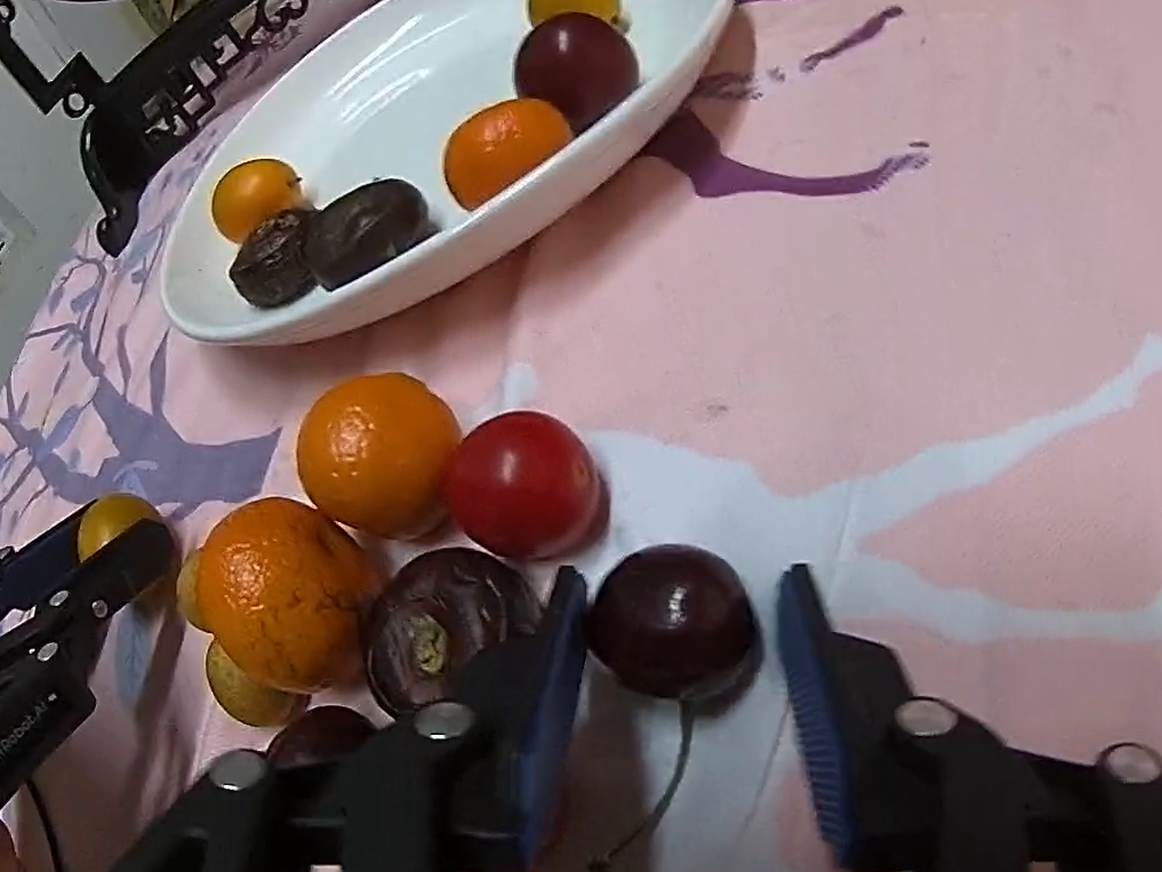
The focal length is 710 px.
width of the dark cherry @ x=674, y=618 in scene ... 28 mm.
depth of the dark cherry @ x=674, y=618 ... 111 mm.
